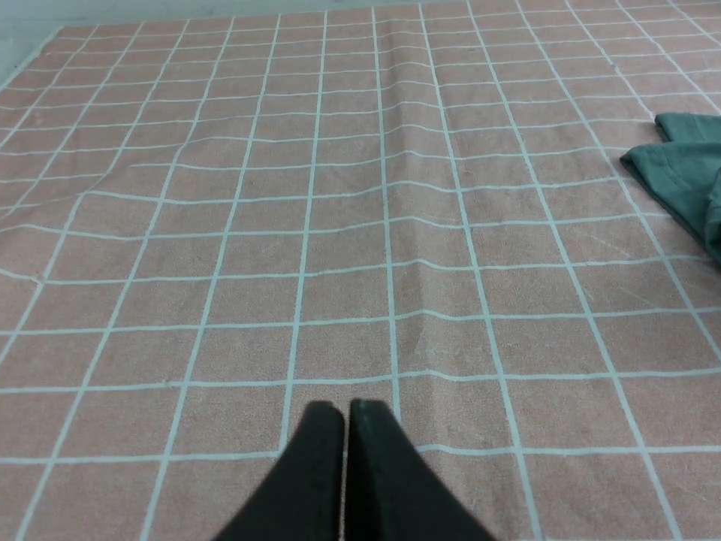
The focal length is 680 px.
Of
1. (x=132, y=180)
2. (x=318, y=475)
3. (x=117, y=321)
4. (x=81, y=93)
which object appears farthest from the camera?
(x=81, y=93)

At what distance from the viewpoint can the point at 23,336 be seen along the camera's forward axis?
0.332 meters

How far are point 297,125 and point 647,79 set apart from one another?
0.901 feet

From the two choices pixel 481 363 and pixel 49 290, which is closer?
pixel 481 363

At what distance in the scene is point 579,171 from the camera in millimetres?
435

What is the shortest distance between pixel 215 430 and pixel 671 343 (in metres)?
0.206

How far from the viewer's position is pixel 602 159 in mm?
445

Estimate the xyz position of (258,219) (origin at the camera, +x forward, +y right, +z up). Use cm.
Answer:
(40.8, -6.2, 3.1)

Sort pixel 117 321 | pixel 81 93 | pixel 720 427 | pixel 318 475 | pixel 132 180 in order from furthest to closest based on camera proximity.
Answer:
pixel 81 93 > pixel 132 180 > pixel 117 321 > pixel 720 427 > pixel 318 475

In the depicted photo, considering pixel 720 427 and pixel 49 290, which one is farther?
pixel 49 290

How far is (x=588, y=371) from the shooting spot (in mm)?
301

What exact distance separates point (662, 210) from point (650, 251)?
4.4 cm

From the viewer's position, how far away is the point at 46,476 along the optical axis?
267 mm

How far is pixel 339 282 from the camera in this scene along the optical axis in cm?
35.6

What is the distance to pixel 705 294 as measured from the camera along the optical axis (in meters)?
0.338

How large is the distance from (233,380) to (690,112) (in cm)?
38.3

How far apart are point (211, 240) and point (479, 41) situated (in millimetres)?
355

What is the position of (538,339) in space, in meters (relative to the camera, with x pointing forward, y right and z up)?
(0.319, 0.083, -0.032)

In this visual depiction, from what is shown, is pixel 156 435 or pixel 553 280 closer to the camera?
pixel 156 435

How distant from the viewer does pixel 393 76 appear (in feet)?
1.866

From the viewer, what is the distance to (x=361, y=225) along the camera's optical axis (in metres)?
0.397

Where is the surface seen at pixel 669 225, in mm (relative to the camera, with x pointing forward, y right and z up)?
(385, 170, 25)

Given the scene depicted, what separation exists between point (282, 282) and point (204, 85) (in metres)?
0.286
